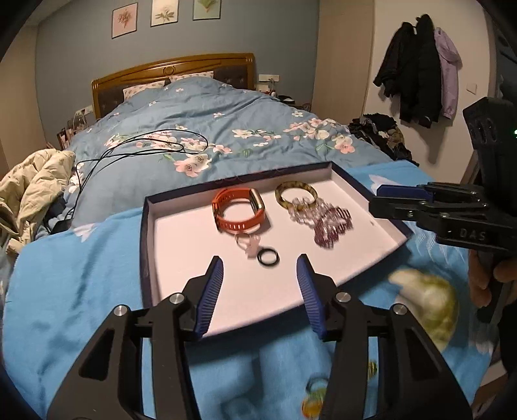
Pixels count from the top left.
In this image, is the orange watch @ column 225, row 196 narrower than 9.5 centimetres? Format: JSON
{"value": true}

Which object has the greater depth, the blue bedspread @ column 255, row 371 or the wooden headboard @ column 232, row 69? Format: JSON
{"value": "wooden headboard"}

